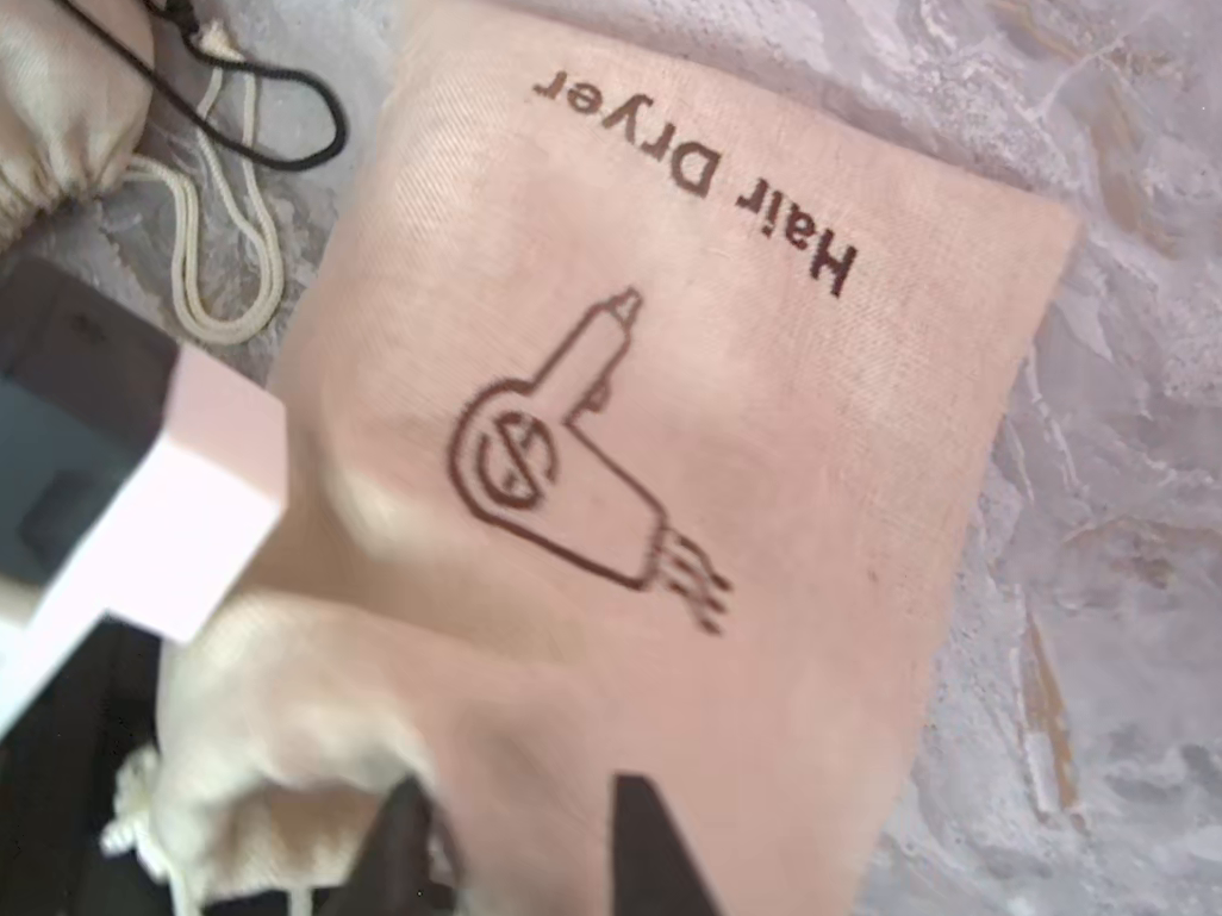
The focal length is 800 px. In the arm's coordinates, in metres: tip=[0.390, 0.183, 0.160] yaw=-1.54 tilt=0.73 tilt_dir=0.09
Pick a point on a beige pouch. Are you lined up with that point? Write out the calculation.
Beige pouch: at (665, 326)
Spot straight below the gripper: (537, 695)
Gap right in the image: about 0.039 m
Gap up in the image: about 0.101 m
Image right, in the arm's axes = (cos(yaw), sin(yaw)) = (cos(-1.54), sin(-1.54)) = (0.031, -1.000)
Image up, in the arm's axes = (-sin(yaw), cos(yaw)) = (1.000, 0.031)
Move = gap right * image right + gap up * image up = 0.039 * (0.031, -1.000) + 0.101 * (1.000, 0.031) = (0.102, -0.036) m
New position = tip + move = (0.390, 0.183) + (0.102, -0.036) = (0.492, 0.147) m
Distance to move = sqrt(0.102^2 + (-0.036)^2) = 0.108 m
Lined up (within 0.02 m)? 0.108 >= 0.02, so no
